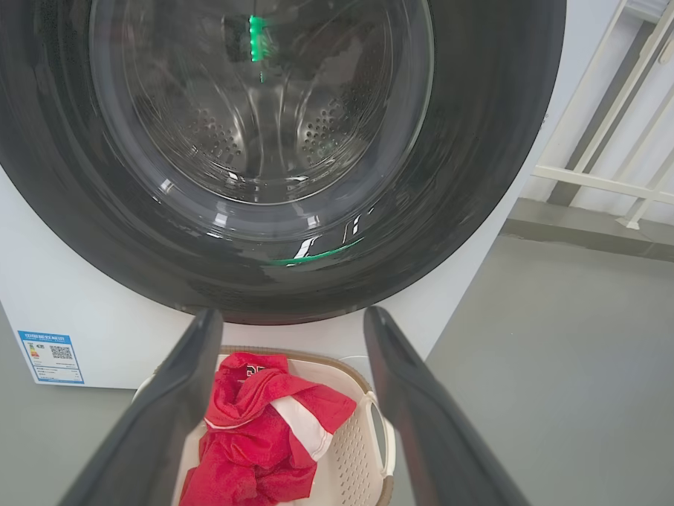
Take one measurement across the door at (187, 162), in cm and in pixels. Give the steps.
Physical span ≈ 47.7 cm
Opposite edges: (0, 162), (523, 162)
Apparent span = 523 - 0 = 523 px
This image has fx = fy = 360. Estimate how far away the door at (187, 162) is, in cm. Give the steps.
Distance from the camera = focal length · physical span / apparent span = 360 · 47.7 / 523 = 32.8 cm
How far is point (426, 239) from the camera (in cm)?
38.1
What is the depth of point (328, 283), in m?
0.408
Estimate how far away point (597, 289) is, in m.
1.044
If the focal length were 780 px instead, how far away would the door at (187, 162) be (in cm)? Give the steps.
Distance from the camera = focal length · physical span / apparent span = 780 · 47.7 / 523 = 71.1 cm
